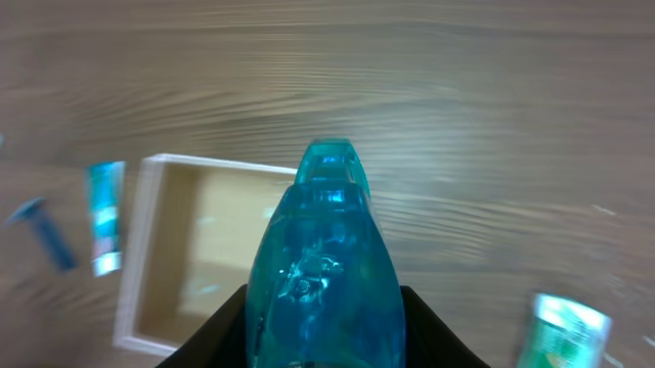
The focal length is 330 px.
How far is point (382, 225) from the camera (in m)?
0.394
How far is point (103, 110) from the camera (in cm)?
47.0
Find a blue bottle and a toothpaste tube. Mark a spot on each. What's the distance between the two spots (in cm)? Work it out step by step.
Blue bottle: pixel (303, 311), depth ~ 7.3 cm
Toothpaste tube: pixel (105, 173), depth ~ 45.2 cm
Offset in the image plane ~ 29.8 cm
Depth offset = 45.2 - 7.3 = 37.9 cm
Total distance = sqrt(offset in the image plane**2 + depth offset**2) = sqrt(29.8**2 + 37.9**2) = 48.2 cm
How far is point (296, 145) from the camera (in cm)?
42.1
